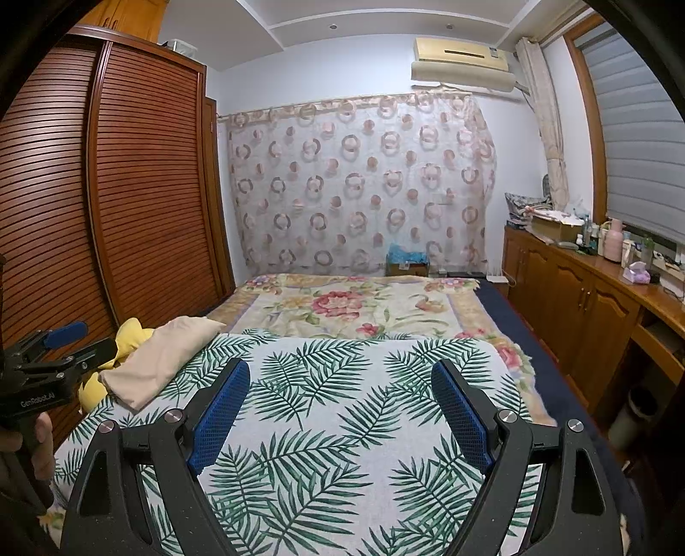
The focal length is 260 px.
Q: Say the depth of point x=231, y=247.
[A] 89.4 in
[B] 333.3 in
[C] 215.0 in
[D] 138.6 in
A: A
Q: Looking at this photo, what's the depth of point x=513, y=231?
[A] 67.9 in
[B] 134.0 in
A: A
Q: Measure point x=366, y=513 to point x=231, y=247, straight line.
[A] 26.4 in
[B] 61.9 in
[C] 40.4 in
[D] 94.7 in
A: D
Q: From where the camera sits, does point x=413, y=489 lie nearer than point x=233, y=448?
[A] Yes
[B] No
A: A
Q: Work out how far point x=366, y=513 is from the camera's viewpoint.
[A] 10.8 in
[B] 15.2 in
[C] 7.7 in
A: C
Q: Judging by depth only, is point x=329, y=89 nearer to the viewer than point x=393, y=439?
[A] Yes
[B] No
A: B
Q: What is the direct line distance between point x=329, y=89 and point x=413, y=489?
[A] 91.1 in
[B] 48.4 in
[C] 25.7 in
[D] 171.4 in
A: A
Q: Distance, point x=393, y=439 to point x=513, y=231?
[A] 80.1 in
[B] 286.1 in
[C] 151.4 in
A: A
